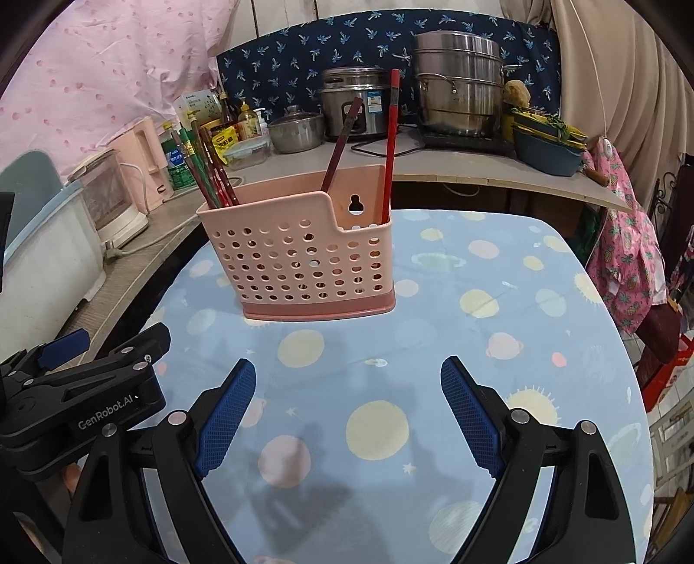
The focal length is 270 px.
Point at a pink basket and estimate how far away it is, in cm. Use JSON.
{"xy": [299, 257], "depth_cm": 24.6}
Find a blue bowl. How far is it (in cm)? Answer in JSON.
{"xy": [550, 157], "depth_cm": 48.1}
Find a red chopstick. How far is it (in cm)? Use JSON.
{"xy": [396, 71], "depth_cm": 17.8}
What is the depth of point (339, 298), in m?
0.28
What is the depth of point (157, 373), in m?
0.26
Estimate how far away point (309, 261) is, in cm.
25.0
